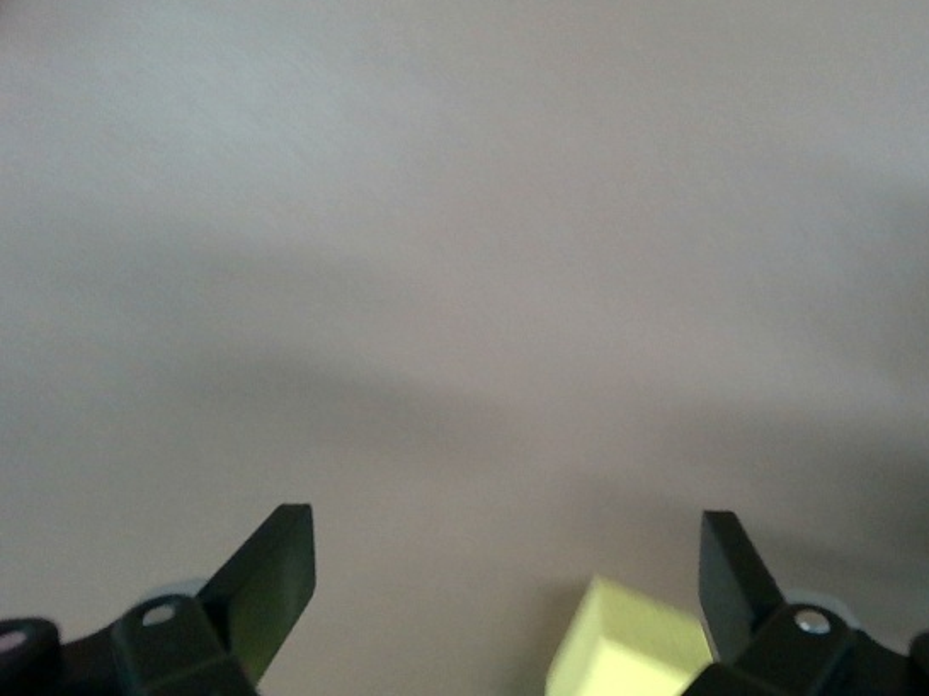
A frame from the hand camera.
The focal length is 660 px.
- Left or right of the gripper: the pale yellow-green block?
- right
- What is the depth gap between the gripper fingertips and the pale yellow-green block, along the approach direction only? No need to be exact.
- roughly 12 cm
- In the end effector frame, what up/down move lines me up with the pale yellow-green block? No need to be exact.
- 11 cm down
